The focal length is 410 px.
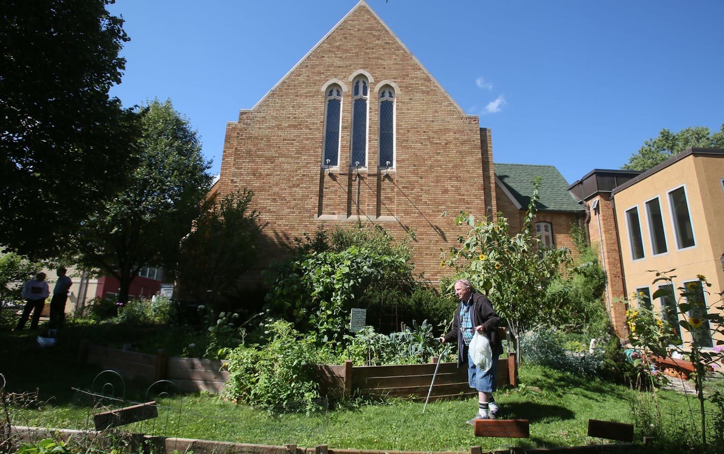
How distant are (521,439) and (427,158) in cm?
1125

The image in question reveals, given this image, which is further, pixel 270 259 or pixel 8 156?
pixel 270 259

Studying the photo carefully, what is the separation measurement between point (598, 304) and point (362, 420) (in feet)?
40.0

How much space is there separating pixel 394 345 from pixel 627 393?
13.8ft

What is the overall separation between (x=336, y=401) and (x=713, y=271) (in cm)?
1083

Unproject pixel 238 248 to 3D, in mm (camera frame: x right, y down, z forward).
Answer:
(-3233, 564, 10766)

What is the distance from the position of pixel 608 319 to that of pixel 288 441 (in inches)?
513

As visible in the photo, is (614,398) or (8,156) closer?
(614,398)

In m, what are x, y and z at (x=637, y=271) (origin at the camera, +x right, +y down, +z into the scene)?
(9.39, 1.53, 14.06)

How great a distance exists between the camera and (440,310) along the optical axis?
10.4m

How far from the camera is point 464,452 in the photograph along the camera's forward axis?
3.98 meters

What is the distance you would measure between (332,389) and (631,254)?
13080mm

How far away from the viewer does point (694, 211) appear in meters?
11.4

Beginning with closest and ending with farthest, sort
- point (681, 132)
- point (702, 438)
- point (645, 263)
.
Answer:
point (702, 438)
point (645, 263)
point (681, 132)

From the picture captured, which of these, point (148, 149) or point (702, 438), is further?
point (148, 149)

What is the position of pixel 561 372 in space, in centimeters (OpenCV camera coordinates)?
(393, 288, 815)

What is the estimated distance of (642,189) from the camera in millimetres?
13859

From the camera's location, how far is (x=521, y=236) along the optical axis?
761cm

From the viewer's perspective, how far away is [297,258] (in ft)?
34.0

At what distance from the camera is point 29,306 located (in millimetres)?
11031

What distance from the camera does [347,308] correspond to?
341 inches

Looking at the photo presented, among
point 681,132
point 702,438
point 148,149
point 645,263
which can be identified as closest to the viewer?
point 702,438

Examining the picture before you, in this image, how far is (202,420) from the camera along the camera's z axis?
16.4 feet
